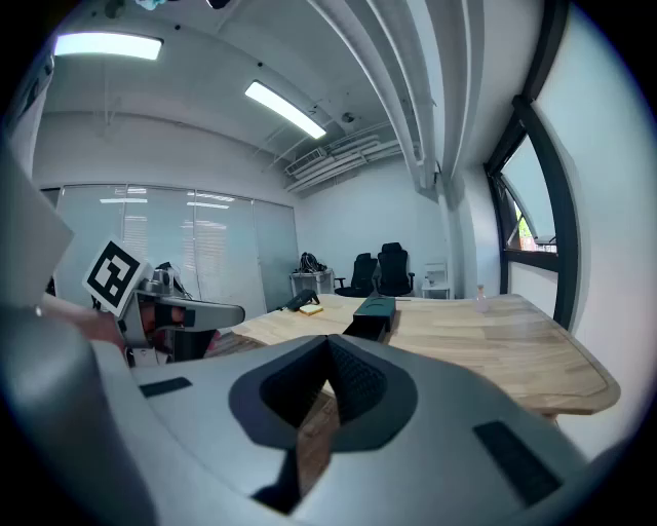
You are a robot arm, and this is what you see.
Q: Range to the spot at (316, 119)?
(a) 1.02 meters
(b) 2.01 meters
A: (b)
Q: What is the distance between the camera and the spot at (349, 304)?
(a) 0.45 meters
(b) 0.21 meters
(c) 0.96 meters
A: (c)
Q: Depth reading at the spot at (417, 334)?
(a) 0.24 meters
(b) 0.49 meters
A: (b)
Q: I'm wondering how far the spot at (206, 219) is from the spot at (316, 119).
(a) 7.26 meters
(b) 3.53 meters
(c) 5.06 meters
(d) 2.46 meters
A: (d)
